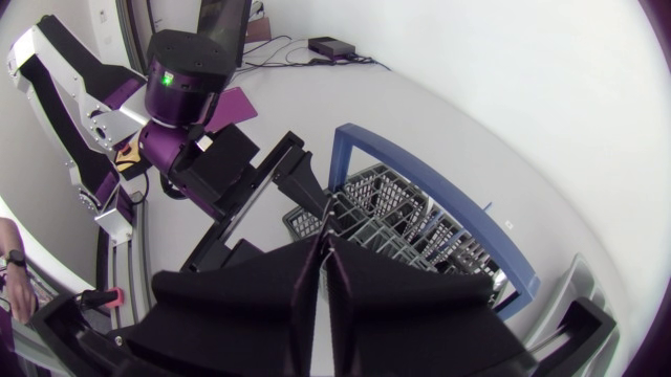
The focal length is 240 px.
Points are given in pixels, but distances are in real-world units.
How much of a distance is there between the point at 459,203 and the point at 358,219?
0.359 feet

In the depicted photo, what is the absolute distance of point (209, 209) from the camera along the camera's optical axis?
0.17 m

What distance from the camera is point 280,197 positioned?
42.0cm

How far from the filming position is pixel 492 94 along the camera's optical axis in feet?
1.77

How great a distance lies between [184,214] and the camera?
0.39 m

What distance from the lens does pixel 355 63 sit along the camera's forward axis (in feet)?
3.01

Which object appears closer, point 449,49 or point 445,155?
point 445,155

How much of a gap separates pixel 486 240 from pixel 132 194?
54.0 centimetres

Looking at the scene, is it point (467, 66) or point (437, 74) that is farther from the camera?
point (437, 74)

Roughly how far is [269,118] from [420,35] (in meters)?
0.59

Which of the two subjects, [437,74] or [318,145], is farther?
[437,74]

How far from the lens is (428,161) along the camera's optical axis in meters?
0.48

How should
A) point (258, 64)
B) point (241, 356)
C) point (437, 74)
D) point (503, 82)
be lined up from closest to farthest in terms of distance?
point (241, 356)
point (503, 82)
point (437, 74)
point (258, 64)

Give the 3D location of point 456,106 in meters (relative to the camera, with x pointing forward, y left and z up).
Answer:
(0.675, -0.429, 0.231)

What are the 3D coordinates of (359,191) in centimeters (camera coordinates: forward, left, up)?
(26.0, -3.6, -1.6)

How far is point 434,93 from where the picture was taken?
0.74 metres

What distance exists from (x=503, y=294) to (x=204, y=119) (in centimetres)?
45.9

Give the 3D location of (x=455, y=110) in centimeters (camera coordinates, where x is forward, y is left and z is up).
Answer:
(65.9, -41.2, 21.1)

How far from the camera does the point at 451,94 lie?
0.68 meters

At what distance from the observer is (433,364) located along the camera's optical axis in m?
0.03

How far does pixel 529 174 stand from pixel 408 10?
0.66 m

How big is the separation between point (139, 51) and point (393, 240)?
479.4cm

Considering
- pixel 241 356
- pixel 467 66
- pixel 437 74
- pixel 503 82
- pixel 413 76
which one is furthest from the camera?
pixel 413 76
